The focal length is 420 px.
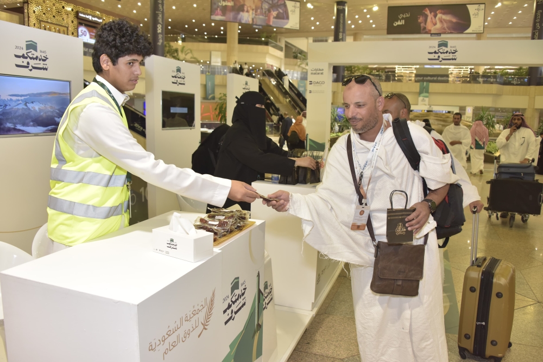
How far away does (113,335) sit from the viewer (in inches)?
48.3

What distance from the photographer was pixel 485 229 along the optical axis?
643cm

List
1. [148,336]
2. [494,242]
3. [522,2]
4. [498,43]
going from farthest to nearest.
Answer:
[522,2]
[498,43]
[494,242]
[148,336]

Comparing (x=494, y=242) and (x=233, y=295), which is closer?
(x=233, y=295)

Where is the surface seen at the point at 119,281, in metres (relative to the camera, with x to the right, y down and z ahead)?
(-0.48, 0.32, 1.32)

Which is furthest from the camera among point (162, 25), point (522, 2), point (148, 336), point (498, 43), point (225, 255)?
point (522, 2)

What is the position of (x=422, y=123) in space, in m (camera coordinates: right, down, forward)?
(1.39, -0.53, 3.85)

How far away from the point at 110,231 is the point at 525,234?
6276mm

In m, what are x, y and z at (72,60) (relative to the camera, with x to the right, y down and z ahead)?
(-1.95, -1.18, 4.10)

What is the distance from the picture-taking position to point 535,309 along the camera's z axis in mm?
3699

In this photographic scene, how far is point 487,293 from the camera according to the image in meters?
2.81

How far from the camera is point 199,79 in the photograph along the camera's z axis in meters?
6.43

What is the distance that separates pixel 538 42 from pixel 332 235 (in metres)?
7.24

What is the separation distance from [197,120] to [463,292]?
4782 millimetres

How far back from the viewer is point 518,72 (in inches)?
757

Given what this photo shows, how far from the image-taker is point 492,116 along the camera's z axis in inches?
679

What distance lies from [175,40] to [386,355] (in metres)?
26.6

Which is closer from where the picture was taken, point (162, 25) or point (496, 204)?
point (496, 204)

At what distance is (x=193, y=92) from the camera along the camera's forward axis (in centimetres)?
632

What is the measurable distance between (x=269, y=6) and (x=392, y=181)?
11.8 metres

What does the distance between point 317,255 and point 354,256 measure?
126 cm

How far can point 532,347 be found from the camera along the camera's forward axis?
3072 mm

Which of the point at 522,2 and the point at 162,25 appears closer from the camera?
the point at 162,25
